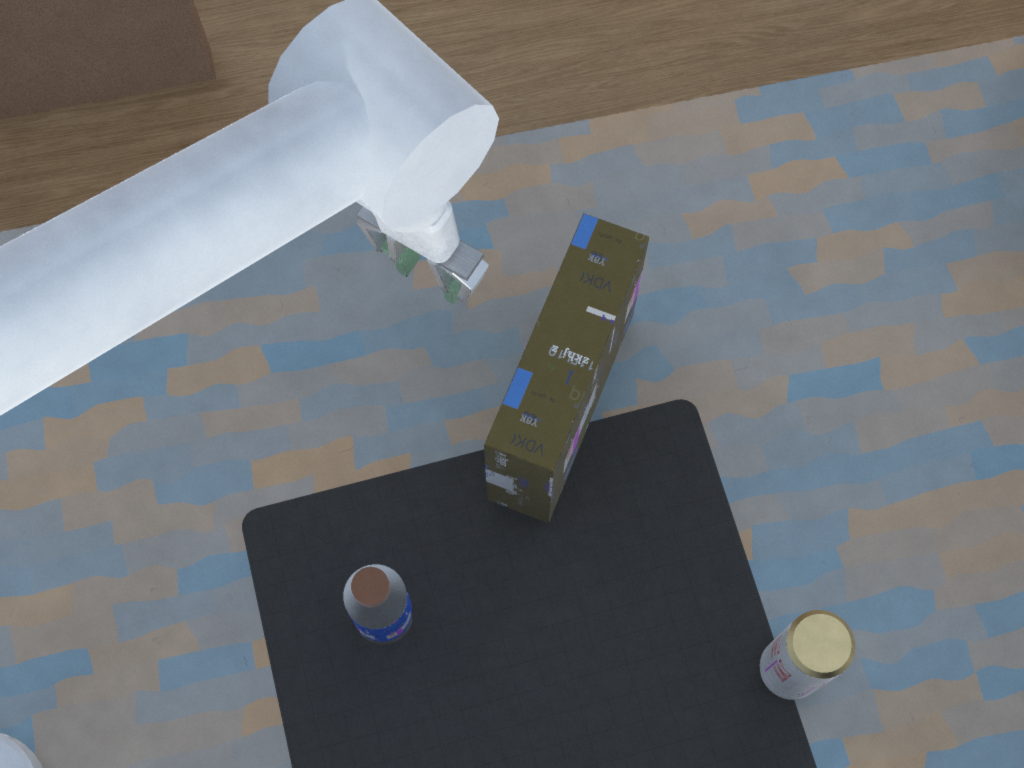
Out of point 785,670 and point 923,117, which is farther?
point 923,117

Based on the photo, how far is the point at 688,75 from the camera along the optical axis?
89.87 inches

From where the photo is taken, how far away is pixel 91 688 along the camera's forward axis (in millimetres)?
1200

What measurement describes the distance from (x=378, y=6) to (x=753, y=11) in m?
1.636

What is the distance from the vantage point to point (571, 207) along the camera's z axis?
135.6 centimetres

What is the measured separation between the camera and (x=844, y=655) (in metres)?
1.075

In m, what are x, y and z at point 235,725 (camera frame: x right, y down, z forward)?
(-0.235, 0.290, 1.190)

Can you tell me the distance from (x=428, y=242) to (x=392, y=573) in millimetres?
319

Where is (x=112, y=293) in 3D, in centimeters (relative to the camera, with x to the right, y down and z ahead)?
(-19.4, -4.4, 68.2)

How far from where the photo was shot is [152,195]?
0.704 m

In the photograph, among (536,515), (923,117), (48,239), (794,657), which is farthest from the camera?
(923,117)

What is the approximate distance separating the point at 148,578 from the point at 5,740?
0.175m

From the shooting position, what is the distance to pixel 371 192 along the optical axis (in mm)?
785

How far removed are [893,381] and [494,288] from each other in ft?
1.248

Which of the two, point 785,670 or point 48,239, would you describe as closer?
point 48,239

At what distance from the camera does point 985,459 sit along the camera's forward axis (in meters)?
1.269

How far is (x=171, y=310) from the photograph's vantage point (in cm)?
72.5

